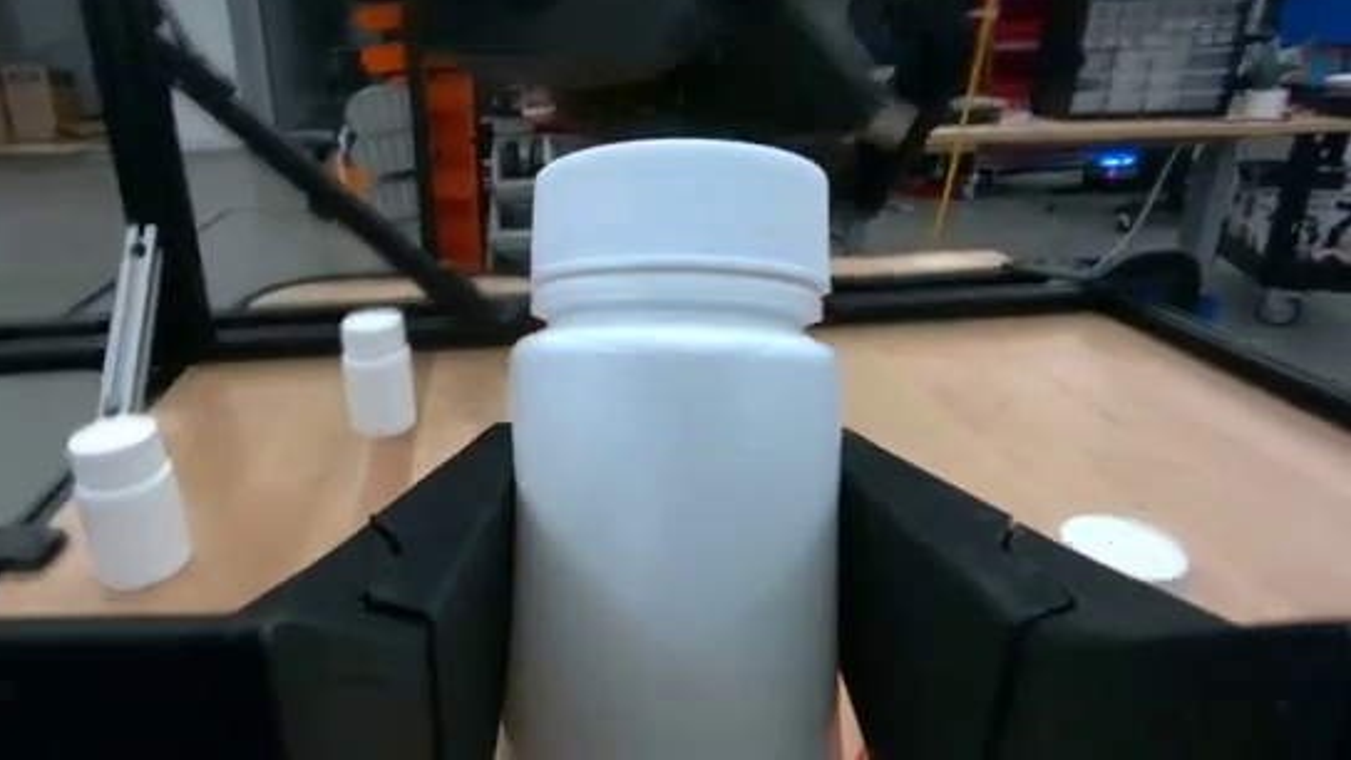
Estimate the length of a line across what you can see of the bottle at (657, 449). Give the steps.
Real size ≈ 3.5 cm
Opposite edges: (516, 448), (839, 452)
Apparent size = √((839 − 516)² + (452 − 448)²) = 323 px
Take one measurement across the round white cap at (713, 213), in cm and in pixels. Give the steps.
Real size ≈ 3.2 cm
Opposite edges: (536, 207), (828, 218)
Apparent size = √((828 − 536)² + (218 − 207)²) = 292 px
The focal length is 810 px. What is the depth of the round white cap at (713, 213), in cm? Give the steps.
Depth = focal length × real size ÷ apparent size = 810 × 3.2 ÷ 292 = 8.9 cm
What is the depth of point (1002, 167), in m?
4.67
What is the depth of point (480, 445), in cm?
9.6
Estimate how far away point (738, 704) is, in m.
0.08
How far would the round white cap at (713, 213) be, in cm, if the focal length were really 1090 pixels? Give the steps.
Depth = focal length × real size ÷ apparent size = 1090 × 3.2 ÷ 292 = 11.9 cm
